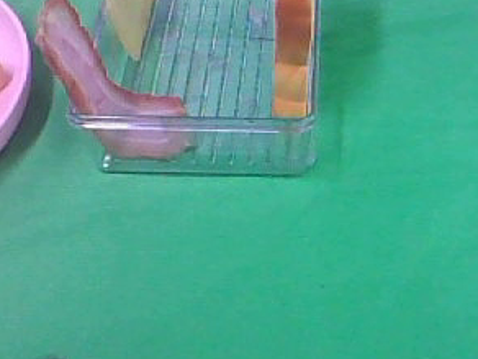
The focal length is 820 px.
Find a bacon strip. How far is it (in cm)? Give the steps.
Pixel: (66, 43)
Opposite edges: (38, 31), (177, 153)
Span in pixels = sqrt((177 - 38)^2 + (153 - 31)^2) = 185 px
Real span ≈ 9.9 cm
Depth = focal length * real span / span in pixels = 820 * 9.9 / 185 = 43.9 cm
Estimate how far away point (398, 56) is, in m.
0.54
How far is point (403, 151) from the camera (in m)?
0.48
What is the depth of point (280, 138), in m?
0.46
